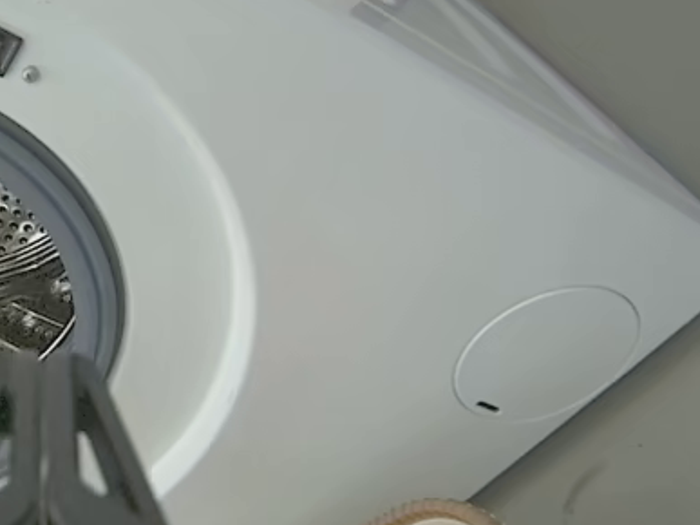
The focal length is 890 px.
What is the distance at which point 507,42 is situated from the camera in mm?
843

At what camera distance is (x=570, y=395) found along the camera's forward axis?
25.85 inches

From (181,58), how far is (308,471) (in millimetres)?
319

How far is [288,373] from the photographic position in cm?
57.6

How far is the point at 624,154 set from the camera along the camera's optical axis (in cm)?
61.1

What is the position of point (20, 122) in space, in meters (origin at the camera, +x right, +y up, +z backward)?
(-0.167, 0.077, -0.449)

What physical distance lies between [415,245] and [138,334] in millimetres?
168

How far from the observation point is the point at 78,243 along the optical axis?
19.57 inches

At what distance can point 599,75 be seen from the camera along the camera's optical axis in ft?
2.76

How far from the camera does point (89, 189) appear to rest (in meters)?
0.48

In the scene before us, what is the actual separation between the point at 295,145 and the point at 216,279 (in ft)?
0.33

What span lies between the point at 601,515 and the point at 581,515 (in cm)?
1.3

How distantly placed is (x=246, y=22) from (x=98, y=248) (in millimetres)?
154

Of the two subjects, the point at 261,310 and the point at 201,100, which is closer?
the point at 201,100

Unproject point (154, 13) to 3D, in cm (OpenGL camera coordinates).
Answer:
(-8.8, 11.7, -41.8)

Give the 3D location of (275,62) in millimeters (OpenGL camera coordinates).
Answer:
(-36, 97, -453)

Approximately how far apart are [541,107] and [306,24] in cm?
16.0

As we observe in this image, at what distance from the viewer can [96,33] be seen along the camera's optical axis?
423 mm

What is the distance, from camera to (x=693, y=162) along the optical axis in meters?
0.73
